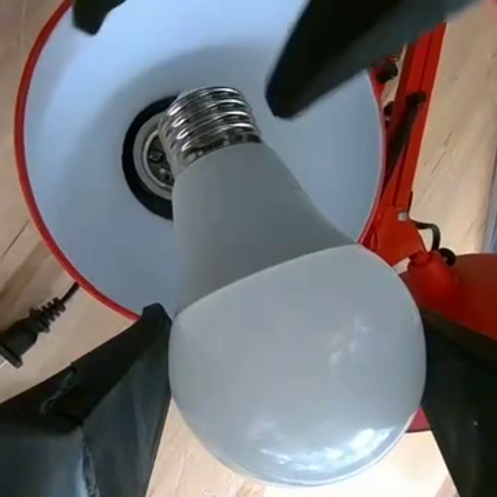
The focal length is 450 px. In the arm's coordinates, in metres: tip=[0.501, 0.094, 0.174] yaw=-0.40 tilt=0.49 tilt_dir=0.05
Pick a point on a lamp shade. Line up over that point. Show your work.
Lamp shade: pixel (170, 47)
Going straight down, the gripper lands at: (293, 327)
Gap right in the image ≈ -0.005 m
Gap up in the image ≈ 0.085 m
Image right, in the arm's axes = (cos(yaw), sin(yaw)) = (cos(-0.40), sin(-0.40)) = (0.921, -0.389)
Image up, in the arm's axes = (-sin(yaw), cos(yaw)) = (0.389, 0.921)
Move = gap right × image right + gap up × image up = -0.005 × (0.921, -0.389) + 0.085 × (0.389, 0.921) = (0.028, 0.080) m
Target = tip + move = (0.501, 0.094) + (0.028, 0.080) = (0.529, 0.174) m
Length of the move = √(0.028² + 0.080²) = 0.085 m
Lined up to begin with (within 0.02 m)? 0.085 ≥ 0.02, so no
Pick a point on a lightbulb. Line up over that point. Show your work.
Lightbulb: pixel (296, 338)
Going straight down, the gripper lands at: (293, 327)
Gap right in the image ≈ -0.013 m
Gap up in the image ≈ 0.006 m (measured in the arm's xy plane; from this camera angle, the point appears below the landing spot)
Image right, in the arm's axes = (cos(yaw), sin(yaw)) = (cos(-0.40), sin(-0.40)) = (0.921, -0.389)
Image up, in the arm's axes = (-sin(yaw), cos(yaw)) = (0.389, 0.921)
Move = gap right × image right + gap up × image up = -0.013 × (0.921, -0.389) + 0.006 × (0.389, 0.921) = (-0.010, 0.011) m
Target = tip + move = (0.501, 0.094) + (-0.010, 0.011) = (0.491, 0.105) m
Length of the move = √((-0.010)² + 0.011²) = 0.015 m
Lined up to begin with (within 0.02 m)? 0.015 < 0.02, so yes
